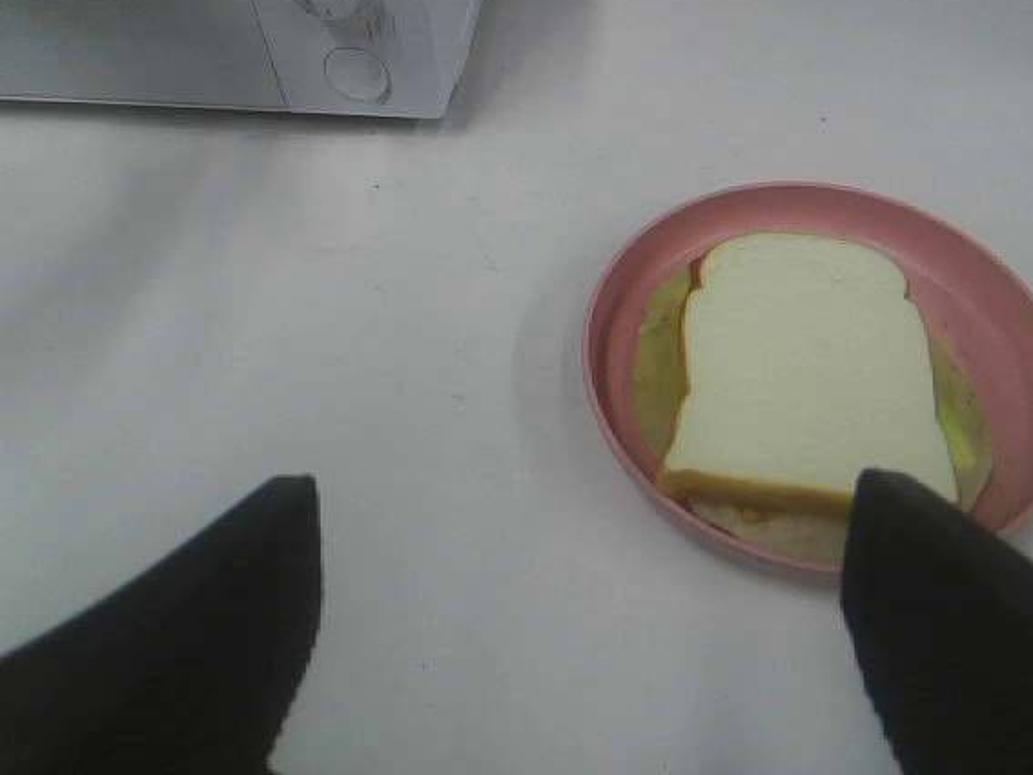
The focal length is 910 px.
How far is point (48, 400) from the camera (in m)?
0.423
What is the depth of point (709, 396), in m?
0.364
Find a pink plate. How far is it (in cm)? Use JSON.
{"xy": [973, 301], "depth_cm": 43.7}
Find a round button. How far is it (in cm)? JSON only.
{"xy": [354, 72], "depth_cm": 50.2}
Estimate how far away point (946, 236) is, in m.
0.442
